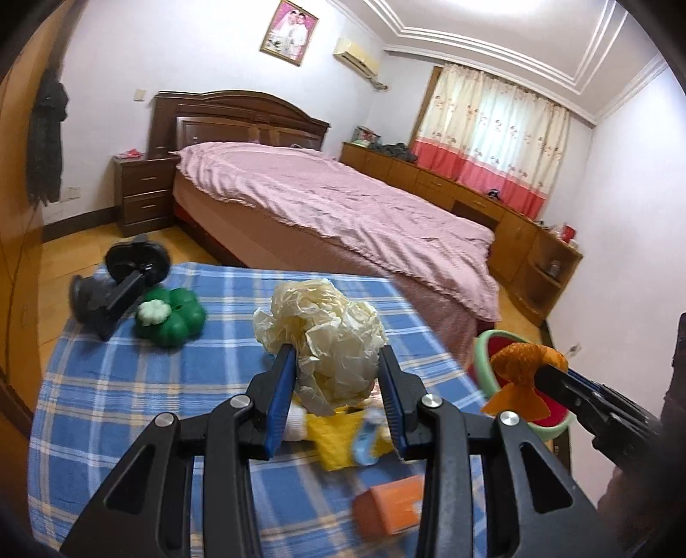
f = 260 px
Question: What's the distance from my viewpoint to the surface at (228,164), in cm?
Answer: I'd estimate 139.8 centimeters.

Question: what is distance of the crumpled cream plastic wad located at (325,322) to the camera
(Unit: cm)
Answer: About 10.8 centimeters.

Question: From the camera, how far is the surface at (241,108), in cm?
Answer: Looks like 179.6 centimeters.

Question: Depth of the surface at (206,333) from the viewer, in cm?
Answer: That's 29.0 centimeters.

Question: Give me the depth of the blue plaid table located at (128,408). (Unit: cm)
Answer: About 17.0 centimeters.

